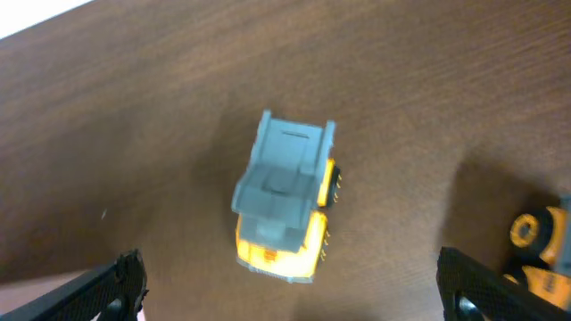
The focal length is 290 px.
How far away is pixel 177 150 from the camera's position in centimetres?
26.1

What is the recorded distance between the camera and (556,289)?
157 millimetres

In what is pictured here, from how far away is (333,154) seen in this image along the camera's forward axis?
23.8cm

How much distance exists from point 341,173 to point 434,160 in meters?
0.072

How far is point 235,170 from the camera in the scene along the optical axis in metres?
0.248

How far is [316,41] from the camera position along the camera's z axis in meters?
0.265

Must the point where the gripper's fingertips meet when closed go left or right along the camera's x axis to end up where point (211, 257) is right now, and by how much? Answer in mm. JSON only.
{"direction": "left", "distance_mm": 58}

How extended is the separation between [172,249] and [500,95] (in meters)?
0.294

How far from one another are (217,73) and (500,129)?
243 millimetres

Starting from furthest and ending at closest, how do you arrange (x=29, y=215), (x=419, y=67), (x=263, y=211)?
1. (x=29, y=215)
2. (x=419, y=67)
3. (x=263, y=211)

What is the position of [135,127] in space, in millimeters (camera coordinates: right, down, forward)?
(-141, -31, 274)

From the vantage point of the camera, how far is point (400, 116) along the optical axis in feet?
0.776

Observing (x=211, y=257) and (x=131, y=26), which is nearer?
(x=211, y=257)

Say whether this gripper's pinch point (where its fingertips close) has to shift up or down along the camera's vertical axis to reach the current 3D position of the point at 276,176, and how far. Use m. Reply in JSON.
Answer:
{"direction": "up", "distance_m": 0.025}

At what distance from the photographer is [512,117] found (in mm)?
223

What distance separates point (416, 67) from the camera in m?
0.245

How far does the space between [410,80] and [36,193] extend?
14.12 inches

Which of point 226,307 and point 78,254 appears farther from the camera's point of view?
point 78,254

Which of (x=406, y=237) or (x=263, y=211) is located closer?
(x=263, y=211)

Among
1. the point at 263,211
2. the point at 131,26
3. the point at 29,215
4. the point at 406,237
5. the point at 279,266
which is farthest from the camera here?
the point at 131,26

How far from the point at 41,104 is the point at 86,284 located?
0.320 m

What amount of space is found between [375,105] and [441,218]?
0.333ft

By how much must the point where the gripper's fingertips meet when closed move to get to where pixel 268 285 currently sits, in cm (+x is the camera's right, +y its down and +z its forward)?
(-1.0, 6.2, 12.7)

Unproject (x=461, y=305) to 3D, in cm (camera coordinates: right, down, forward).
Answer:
(5.1, 4.2, 8.2)

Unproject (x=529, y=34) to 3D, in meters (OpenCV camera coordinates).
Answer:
(0.203, -0.103, 0.236)

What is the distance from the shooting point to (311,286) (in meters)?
0.217

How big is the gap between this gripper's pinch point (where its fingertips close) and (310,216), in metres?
0.069
